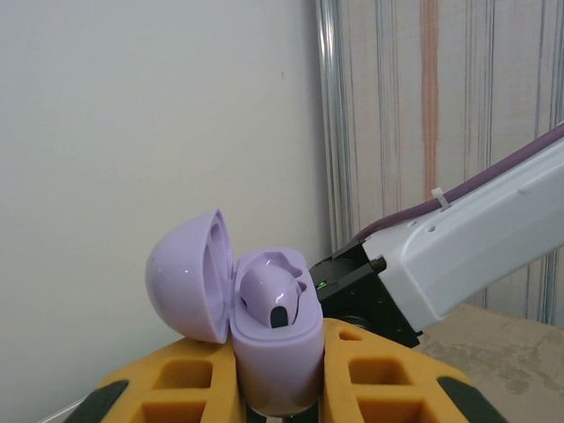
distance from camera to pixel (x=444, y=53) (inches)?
about 28.4 inches

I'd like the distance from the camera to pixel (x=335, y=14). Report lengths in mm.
about 874 millimetres

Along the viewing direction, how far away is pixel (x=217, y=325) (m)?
about 0.070 metres

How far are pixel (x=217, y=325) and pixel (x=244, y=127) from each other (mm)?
about 774 millimetres

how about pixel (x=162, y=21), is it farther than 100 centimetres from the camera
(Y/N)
N

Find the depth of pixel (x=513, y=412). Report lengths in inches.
about 17.6 inches

